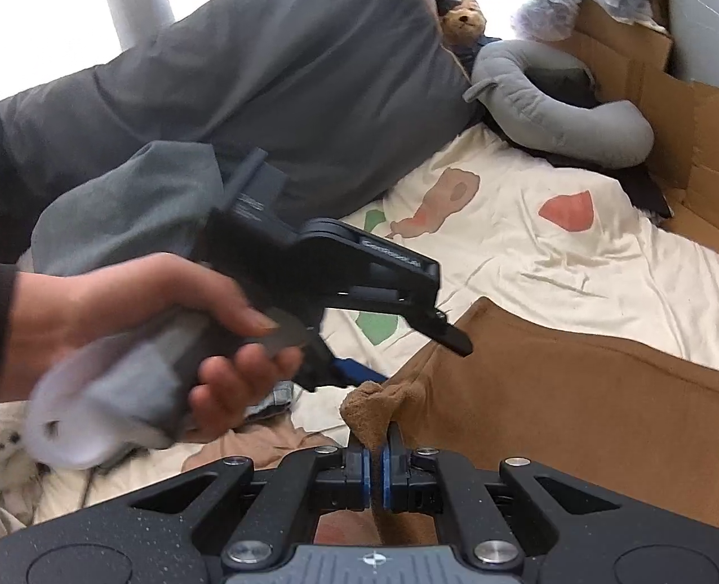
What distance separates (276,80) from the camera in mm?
554

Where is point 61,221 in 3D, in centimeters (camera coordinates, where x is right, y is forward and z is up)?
(-40.0, 45.9, 10.4)

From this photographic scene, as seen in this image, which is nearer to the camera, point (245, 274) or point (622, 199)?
point (245, 274)

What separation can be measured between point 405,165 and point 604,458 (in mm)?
509

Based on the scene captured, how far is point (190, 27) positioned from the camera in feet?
1.718

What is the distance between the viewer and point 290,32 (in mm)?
533

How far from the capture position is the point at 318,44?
547 mm

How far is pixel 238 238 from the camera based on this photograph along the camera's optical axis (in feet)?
0.723

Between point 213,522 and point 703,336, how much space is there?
456mm

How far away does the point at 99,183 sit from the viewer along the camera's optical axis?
473 mm

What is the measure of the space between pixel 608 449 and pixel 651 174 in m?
0.574

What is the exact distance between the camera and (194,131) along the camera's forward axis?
1.833 ft

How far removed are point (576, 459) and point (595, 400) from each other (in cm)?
6.1

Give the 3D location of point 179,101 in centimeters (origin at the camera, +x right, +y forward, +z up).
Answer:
(-26.6, 53.8, 28.5)

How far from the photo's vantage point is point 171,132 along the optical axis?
0.550 meters

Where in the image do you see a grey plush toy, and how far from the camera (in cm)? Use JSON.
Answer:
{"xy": [558, 108], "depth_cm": 52.1}

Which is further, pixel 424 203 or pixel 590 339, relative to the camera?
pixel 424 203

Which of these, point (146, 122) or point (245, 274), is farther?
point (146, 122)
